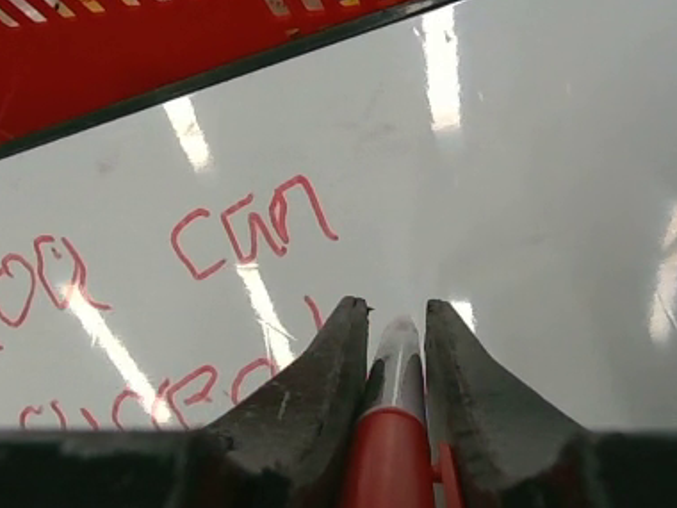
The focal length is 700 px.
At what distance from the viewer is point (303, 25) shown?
291mm

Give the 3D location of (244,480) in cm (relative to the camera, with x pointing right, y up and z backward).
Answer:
(-0.6, -1.4, -4.3)

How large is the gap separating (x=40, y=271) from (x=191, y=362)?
6.9 centimetres

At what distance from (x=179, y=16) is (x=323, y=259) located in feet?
0.422

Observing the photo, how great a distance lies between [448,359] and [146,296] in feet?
0.611

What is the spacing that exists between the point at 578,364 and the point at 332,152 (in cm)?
11.0

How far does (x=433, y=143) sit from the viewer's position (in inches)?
9.07

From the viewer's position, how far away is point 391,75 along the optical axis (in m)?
0.230

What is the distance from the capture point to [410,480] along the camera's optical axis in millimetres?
82

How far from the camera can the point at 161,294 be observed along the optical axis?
0.882 feet

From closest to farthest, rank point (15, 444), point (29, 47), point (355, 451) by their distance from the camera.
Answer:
point (15, 444), point (355, 451), point (29, 47)

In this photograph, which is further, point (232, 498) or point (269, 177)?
point (269, 177)

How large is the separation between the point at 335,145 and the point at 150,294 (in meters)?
0.092

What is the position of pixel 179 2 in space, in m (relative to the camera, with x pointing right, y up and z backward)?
(-0.065, 0.103, -0.288)

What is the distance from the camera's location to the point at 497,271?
0.761ft

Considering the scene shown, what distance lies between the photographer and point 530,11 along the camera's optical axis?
0.703 ft

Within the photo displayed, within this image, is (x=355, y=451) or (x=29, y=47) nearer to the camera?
(x=355, y=451)

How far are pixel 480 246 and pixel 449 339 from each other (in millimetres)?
121

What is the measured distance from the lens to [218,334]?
0.266 meters

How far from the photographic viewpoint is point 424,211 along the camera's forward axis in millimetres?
235

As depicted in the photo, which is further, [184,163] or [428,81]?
[184,163]

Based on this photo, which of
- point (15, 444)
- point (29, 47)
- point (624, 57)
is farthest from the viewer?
point (29, 47)

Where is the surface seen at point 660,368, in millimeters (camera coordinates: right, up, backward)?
(106, -38, -221)
